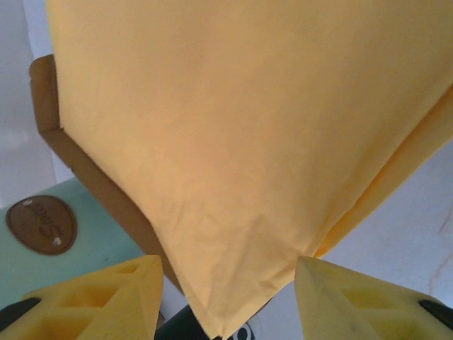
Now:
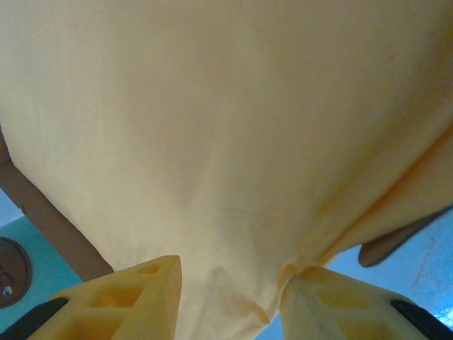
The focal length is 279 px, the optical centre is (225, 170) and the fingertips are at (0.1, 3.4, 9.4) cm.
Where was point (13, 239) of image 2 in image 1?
[61, 197]
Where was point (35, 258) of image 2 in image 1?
[83, 213]
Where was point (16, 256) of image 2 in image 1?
[63, 211]
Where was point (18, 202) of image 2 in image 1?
[67, 163]
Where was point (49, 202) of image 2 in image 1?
[96, 166]
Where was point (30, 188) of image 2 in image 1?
[79, 151]
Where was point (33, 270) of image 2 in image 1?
[79, 226]
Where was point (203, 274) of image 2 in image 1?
[245, 223]
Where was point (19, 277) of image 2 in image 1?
[66, 231]
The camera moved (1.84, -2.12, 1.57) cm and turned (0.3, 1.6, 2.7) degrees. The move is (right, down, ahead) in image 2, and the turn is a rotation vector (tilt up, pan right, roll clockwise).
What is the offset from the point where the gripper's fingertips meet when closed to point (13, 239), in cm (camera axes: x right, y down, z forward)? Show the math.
Same point in image 1: (61, 197)
Lens distortion: small
With the camera's turn undone = (61, 197) rotated by (-0.3, -1.6, -2.7) degrees = (52, 207)
Parallax in x = 52 - 13 = 39 px
Pixels from centre = 52 - 225 = -173 px
Depth = (focal length × move right - pixels from centre × move ahead) / parallax = (279 × 1.84 - (-173) × 1.57) / 39 = (513.36 - (-271.61)) / 39 = 784.97 / 39 = 20.1 cm
Right of the camera ≈ -15.4 cm
Down from the camera ≈ 5.1 cm
Offset = (right, down, depth) - fingertips = (-15.4, 5.1, 20.1) - (0.1, 3.4, 9.4) = (-15.5, 1.7, 10.7) cm
Would the fingertips close on that exact spot? no
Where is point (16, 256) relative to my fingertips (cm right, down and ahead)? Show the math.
Same point in image 1: (63, 211)
Lens distortion: small
With the camera's turn undone = (63, 211) rotated by (-0.3, -1.6, -2.7) degrees = (54, 221)
Parallax in x = 54 - 16 = 38 px
Pixels from centre = 54 - 225 = -171 px
Depth = (focal length × move right - pixels from centre × move ahead) / parallax = (279 × 1.84 - (-171) × 1.57) / 38 = (513.36 - (-268.47)) / 38 = 781.83 / 38 = 20.6 cm
Right of the camera ≈ -15.6 cm
Down from the camera ≈ 6.4 cm
Offset = (right, down, depth) - fingertips = (-15.6, 6.4, 20.6) - (0.1, 3.4, 9.4) = (-15.7, 3.0, 11.2) cm
Would the fingertips close on that exact spot? no
